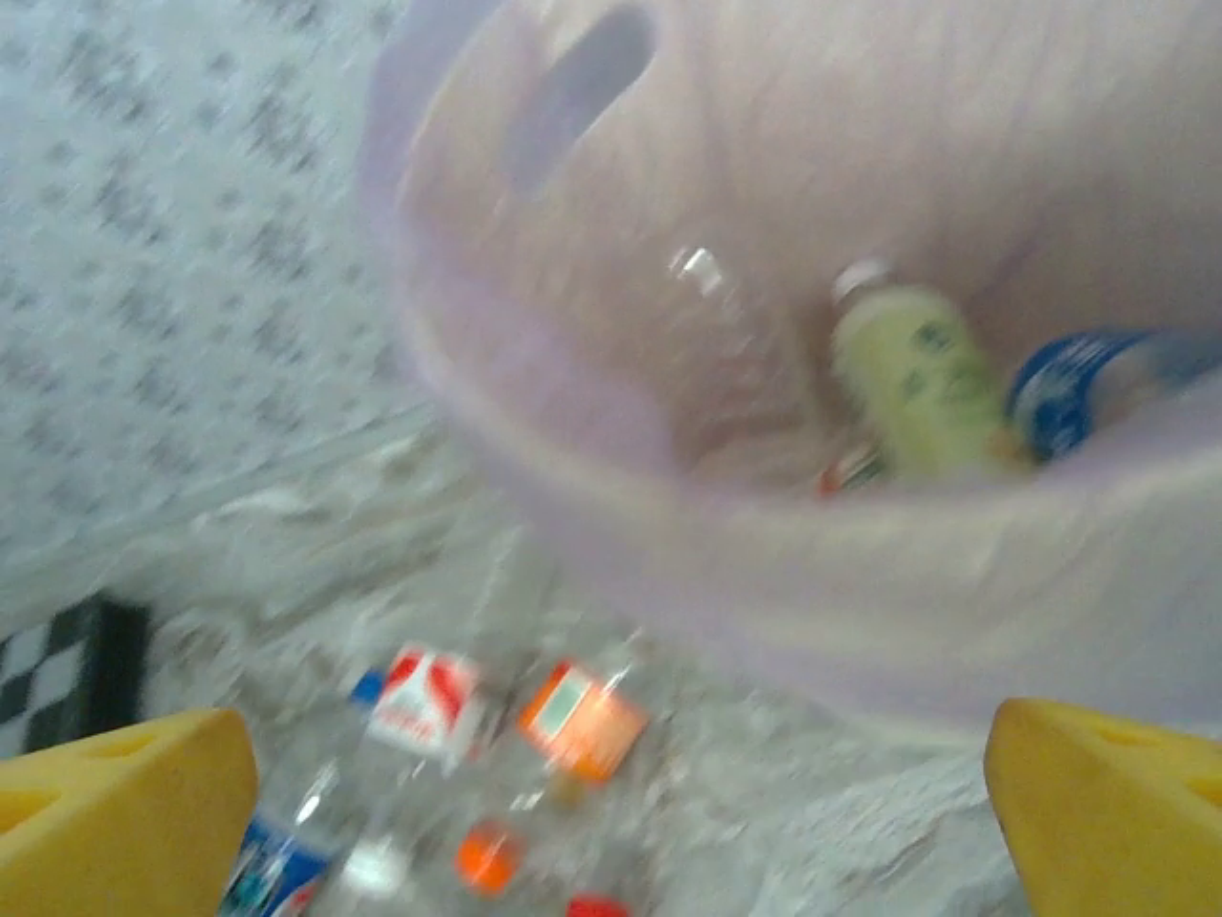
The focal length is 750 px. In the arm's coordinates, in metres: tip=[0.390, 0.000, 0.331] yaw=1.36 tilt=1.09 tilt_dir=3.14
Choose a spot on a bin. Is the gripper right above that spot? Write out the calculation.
Bin: pixel (764, 535)
Going straight down, the gripper lands at: (885, 904)
Error right in the picture ≈ 0.018 m (measured parallel to the ground, though from here the point appears left of the landing spot)
Error up in the picture ≈ 0.034 m
Picture right, in the arm's axes = (cos(yaw), sin(yaw)) = (cos(1.36), sin(1.36)) = (0.209, 0.978)
Picture up, in the arm's axes = (-sin(yaw), cos(yaw)) = (-0.978, 0.209)
Move = error right · picture right + error up · picture up = 0.018 · (0.209, 0.978) + 0.034 · (-0.978, 0.209) = (-0.029, 0.025) m
New position = tip + move = (0.390, 0.000) + (-0.029, 0.025) = (0.361, 0.025) m
Length of the move = √((-0.029)² + 0.025²) = 0.038 m
Lined up (within 0.02 m)? 0.038 ≥ 0.02, so no
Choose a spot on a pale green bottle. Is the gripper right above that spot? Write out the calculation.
Pale green bottle: pixel (917, 383)
Going straight down, the gripper lands at: (885, 904)
Error right in the picture ≈ 0.065 m
Error up in the picture ≈ 0.180 m
Picture right, in the arm's axes = (cos(yaw), sin(yaw)) = (cos(1.36), sin(1.36)) = (0.209, 0.978)
Picture up, in the arm's axes = (-sin(yaw), cos(yaw)) = (-0.978, 0.209)
Move = error right · picture right + error up · picture up = 0.065 · (0.209, 0.978) + 0.180 · (-0.978, 0.209) = (-0.162, 0.101) m
New position = tip + move = (0.390, 0.000) + (-0.162, 0.101) = (0.228, 0.101) m
Length of the move = √((-0.162)² + 0.101²) = 0.191 m
Lined up (within 0.02 m)? 0.191 ≥ 0.02, so no
